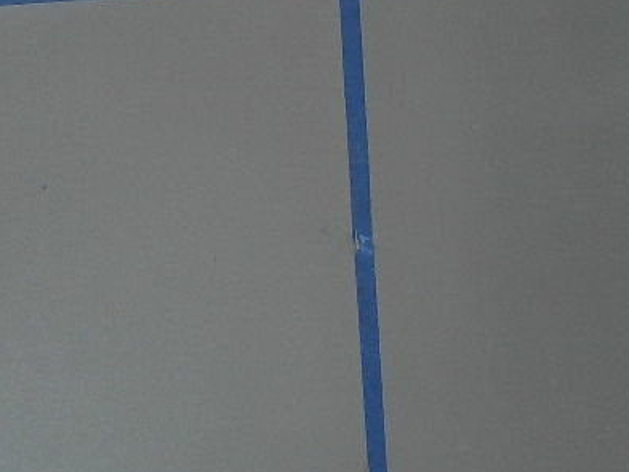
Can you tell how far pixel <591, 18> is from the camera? about 14.3 inches
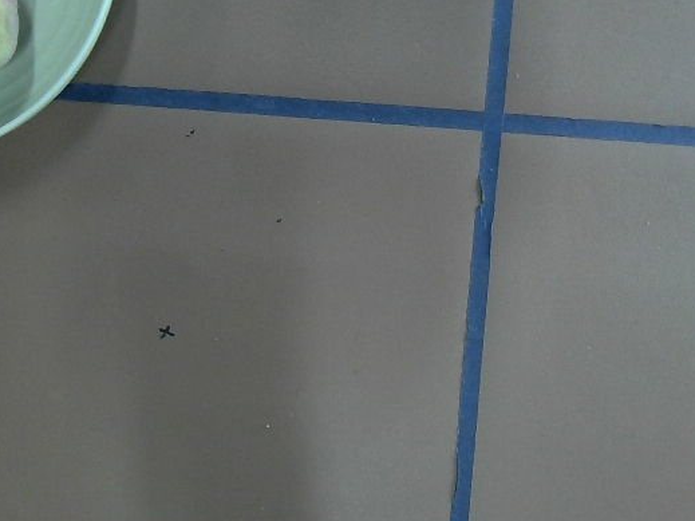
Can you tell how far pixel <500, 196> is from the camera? about 13.0 inches
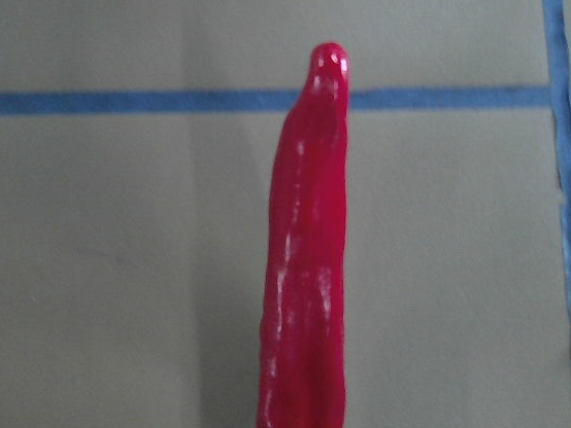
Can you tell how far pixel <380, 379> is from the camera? about 8.2 inches
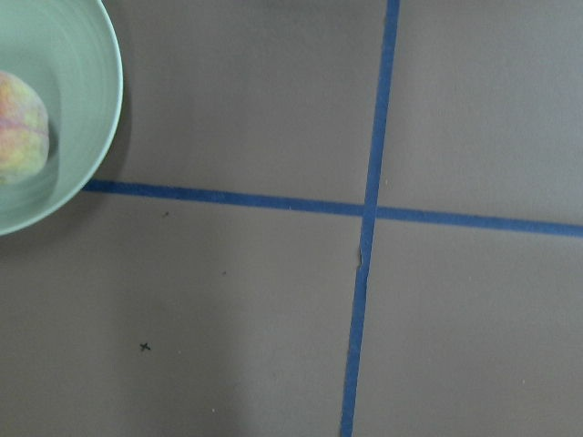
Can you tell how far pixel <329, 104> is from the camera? about 13.0 inches
